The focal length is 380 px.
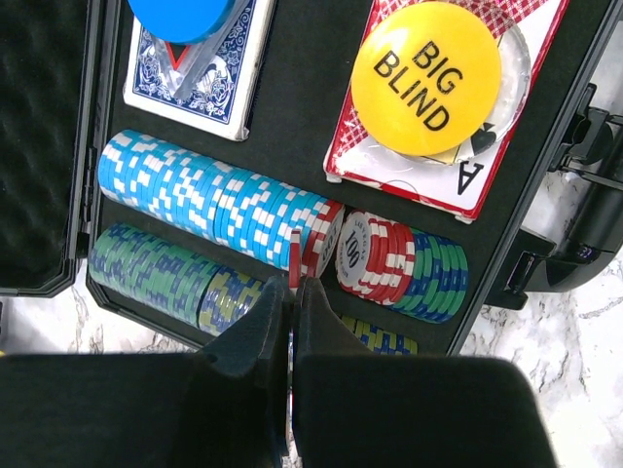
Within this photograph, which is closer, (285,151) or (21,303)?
(285,151)

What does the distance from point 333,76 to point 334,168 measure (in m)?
0.039

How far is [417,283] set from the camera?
6.28 inches

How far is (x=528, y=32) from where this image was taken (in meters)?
0.132

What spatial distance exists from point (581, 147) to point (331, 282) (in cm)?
11.6

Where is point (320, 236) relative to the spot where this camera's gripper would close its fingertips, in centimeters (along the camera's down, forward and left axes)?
(-2.0, 1.3, -0.9)

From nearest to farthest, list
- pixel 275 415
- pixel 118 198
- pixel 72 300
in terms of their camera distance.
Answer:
1. pixel 275 415
2. pixel 118 198
3. pixel 72 300

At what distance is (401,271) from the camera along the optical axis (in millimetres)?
160

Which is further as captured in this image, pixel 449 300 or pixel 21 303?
pixel 21 303

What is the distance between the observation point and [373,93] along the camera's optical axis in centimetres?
13.6

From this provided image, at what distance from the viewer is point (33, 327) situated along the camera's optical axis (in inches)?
12.89

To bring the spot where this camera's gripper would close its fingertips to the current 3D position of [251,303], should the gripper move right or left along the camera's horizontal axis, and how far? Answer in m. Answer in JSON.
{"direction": "left", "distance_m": 0.024}

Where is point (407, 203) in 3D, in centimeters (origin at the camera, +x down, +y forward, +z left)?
(-1.5, 16.5, -4.0)

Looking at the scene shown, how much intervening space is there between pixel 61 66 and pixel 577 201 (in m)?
0.276

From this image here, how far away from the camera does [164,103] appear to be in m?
0.179

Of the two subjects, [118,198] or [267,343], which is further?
[118,198]

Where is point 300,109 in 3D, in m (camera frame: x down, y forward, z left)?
(-0.057, 0.167, 0.006)

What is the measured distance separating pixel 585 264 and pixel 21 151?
29.6 cm

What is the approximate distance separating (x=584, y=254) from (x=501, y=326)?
0.062 m

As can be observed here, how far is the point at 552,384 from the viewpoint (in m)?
0.218

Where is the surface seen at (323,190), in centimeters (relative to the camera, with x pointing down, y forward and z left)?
(-2.2, 17.4, -0.4)

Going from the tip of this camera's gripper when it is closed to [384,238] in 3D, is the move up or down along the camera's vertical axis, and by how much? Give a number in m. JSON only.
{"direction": "up", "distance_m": 0.019}

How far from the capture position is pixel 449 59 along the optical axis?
0.127m

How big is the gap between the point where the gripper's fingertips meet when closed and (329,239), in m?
0.029

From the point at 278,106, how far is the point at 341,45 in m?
0.037

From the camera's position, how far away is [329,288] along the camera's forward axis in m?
0.186

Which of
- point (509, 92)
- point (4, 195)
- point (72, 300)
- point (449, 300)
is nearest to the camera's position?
point (509, 92)
